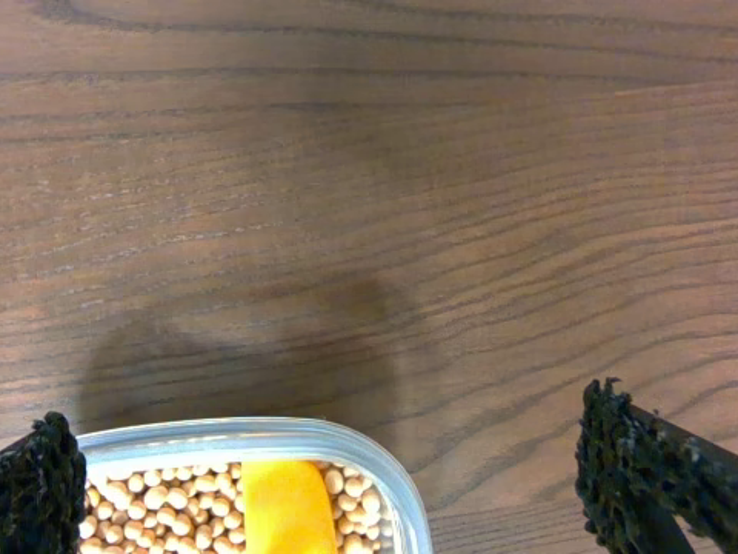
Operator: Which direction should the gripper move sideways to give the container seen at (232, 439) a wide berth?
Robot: Right
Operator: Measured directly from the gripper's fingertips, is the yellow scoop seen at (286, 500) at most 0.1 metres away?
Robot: Yes
